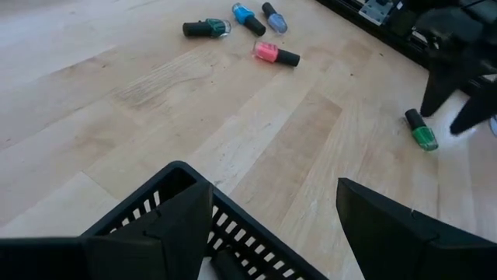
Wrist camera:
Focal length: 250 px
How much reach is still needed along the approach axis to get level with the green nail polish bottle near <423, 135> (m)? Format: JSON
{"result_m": 0.213}
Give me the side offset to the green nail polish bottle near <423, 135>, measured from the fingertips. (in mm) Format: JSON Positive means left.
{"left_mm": -215}
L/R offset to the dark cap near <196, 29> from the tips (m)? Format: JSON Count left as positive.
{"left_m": 0.077}
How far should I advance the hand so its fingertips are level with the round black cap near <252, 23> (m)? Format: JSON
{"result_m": 0.292}
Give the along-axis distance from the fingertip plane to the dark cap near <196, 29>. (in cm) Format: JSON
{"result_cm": 23.3}
